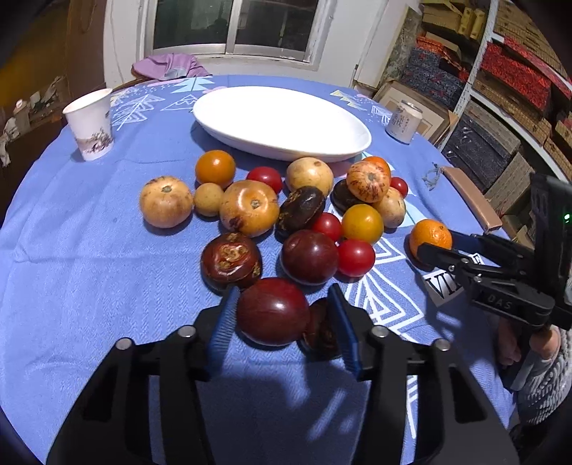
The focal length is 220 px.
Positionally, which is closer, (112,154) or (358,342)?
(358,342)

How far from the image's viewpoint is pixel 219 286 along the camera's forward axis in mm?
131

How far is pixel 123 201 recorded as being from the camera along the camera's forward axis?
16.8 centimetres

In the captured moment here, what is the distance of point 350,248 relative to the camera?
0.153 meters

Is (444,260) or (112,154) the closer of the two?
(444,260)

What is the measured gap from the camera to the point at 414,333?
0.139m

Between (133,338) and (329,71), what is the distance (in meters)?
1.662

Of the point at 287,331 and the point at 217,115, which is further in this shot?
the point at 217,115

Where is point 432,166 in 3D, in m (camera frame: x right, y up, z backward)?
(0.307, 0.143, -0.359)

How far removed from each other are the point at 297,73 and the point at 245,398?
1582mm

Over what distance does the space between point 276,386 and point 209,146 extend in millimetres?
254

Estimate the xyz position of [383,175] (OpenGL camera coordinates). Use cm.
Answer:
(9.2, 5.5, -18.0)

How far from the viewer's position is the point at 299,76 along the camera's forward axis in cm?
118.4

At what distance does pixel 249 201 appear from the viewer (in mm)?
153

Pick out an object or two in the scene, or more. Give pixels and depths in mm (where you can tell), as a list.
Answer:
- dark red fruit (274,311): 105 mm
- desk (89,222)

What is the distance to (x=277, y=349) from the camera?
12.2 cm

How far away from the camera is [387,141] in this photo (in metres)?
0.384

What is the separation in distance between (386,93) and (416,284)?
1.611 metres
